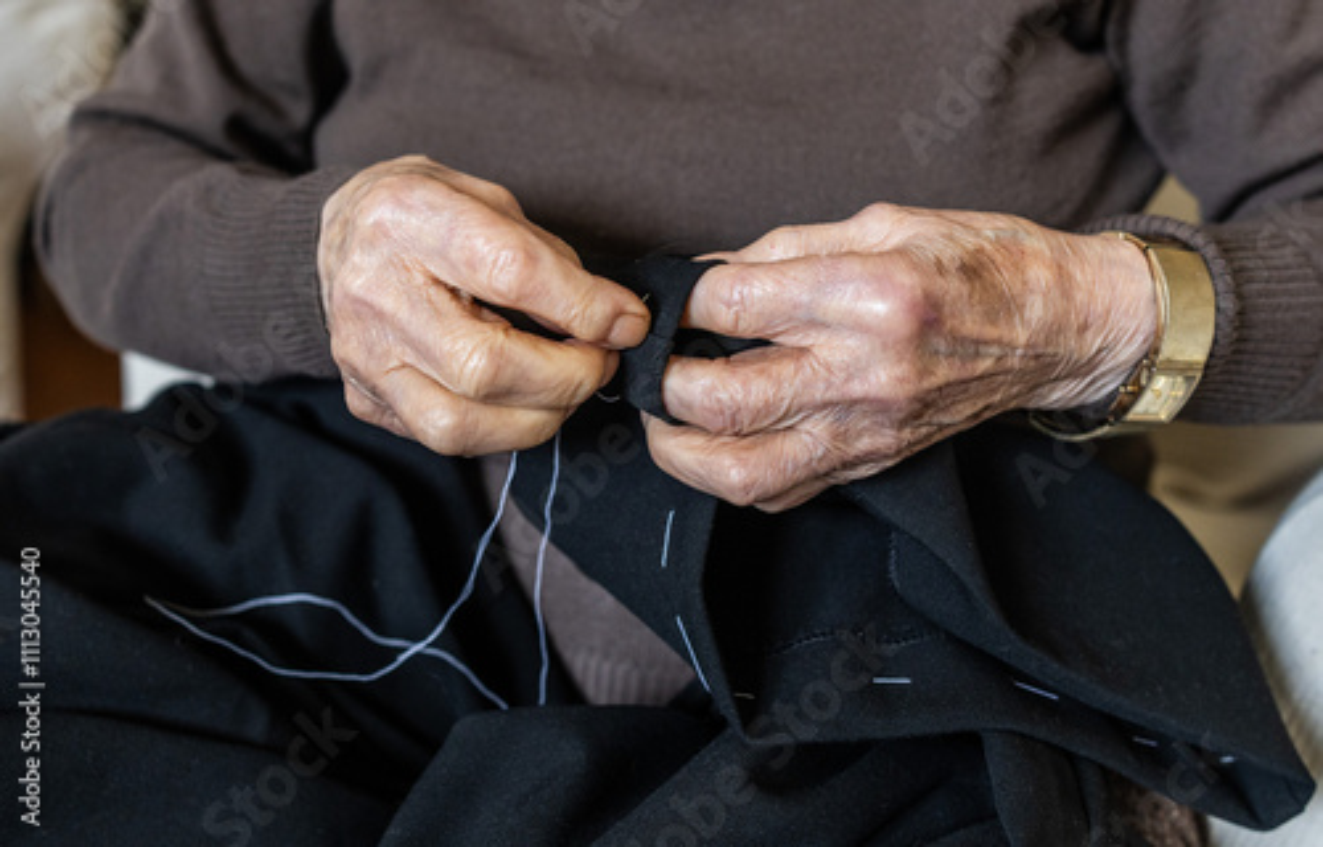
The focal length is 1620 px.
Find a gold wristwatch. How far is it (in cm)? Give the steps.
Position in the image: (1160, 358)
Opposite edges: (1109, 435), (1202, 258)
Size in the image = √((1202 - 1109)² + (435 - 258)²) = 200 px
Real size ≈ 6.0 cm
Distance from the camera = focal length · real size / size in the image = 1620 · 6.0 / 200 = 48.6 cm
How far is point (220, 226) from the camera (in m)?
0.544
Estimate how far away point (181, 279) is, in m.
0.560
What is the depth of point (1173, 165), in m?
0.573
